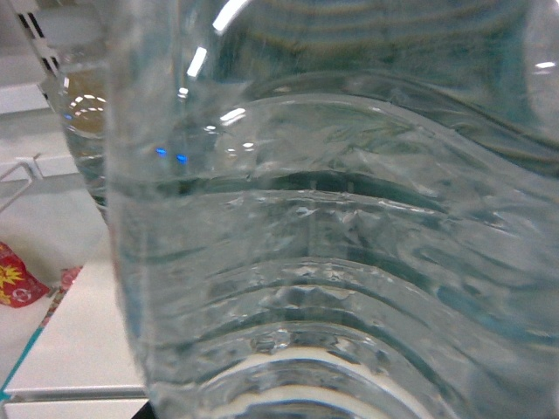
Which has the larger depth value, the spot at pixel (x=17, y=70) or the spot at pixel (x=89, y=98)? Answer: Ranking the spot at pixel (x=17, y=70) and the spot at pixel (x=89, y=98) by depth, the farther comes out as the spot at pixel (x=17, y=70).
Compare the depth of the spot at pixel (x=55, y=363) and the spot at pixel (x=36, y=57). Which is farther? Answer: In terms of distance to the camera, between the spot at pixel (x=55, y=363) and the spot at pixel (x=36, y=57) the larger belongs to the spot at pixel (x=36, y=57).
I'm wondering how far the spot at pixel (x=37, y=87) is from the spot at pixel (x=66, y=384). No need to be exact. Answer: Between the spot at pixel (x=66, y=384) and the spot at pixel (x=37, y=87), the distance is 37 centimetres.
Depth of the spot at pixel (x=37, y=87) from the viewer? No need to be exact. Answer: The distance from the camera to the spot at pixel (x=37, y=87) comes out to 43 centimetres.
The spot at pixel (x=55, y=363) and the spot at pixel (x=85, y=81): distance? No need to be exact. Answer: The spot at pixel (x=55, y=363) and the spot at pixel (x=85, y=81) sit about 22 centimetres from each other.
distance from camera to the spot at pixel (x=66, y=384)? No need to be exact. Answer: The distance between the lens and the spot at pixel (x=66, y=384) is 26 centimetres.
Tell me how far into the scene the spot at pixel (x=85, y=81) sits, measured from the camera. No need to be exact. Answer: The picture puts the spot at pixel (x=85, y=81) at a depth of 21 centimetres.
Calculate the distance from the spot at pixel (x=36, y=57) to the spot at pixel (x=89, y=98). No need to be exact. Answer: The estimated distance from the spot at pixel (x=89, y=98) to the spot at pixel (x=36, y=57) is 32 centimetres.
